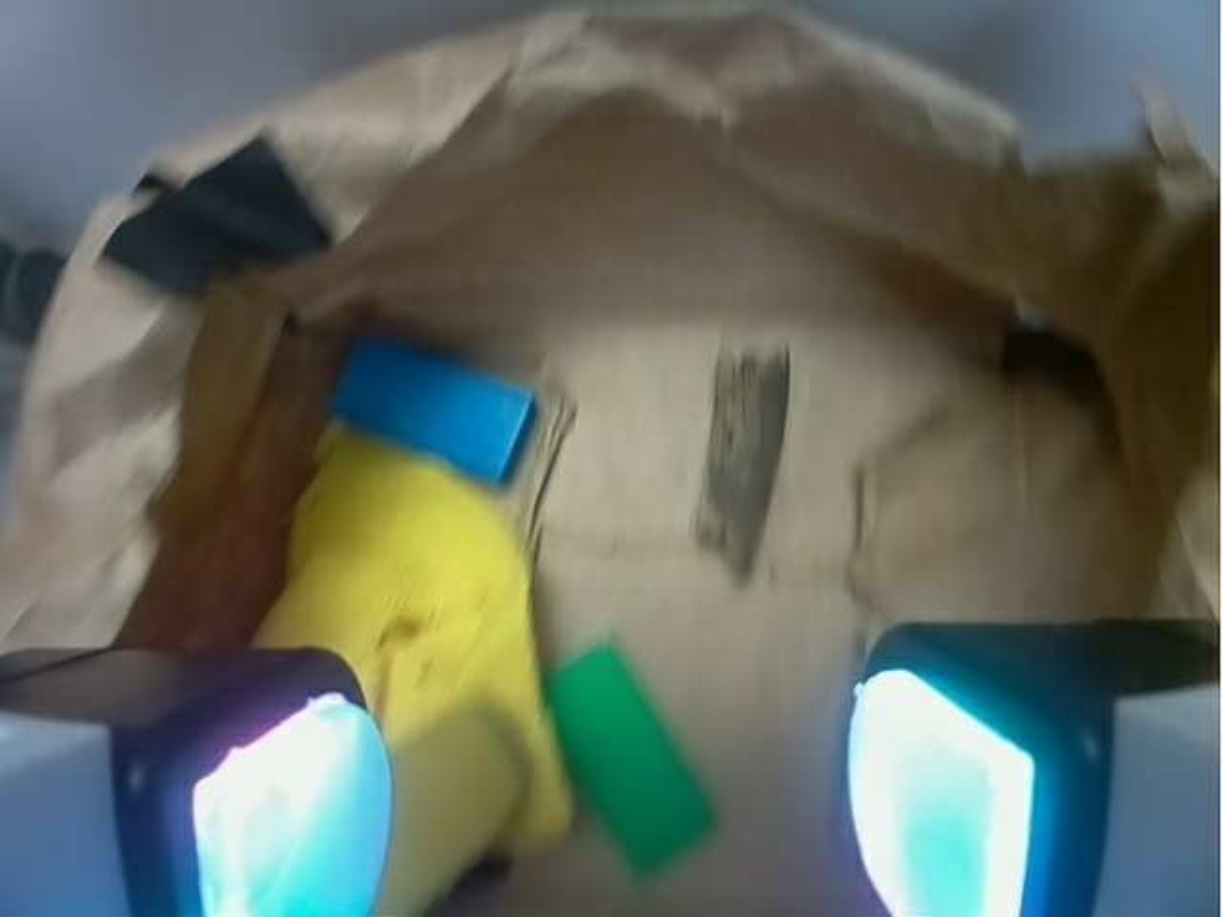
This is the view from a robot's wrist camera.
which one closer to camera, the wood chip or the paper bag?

The paper bag

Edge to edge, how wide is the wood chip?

0.9 in

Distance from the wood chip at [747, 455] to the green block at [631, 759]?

3.8 in

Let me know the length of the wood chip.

2.7 in

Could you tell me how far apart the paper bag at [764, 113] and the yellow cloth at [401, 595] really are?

6.2 in

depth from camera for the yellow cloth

7.3 in

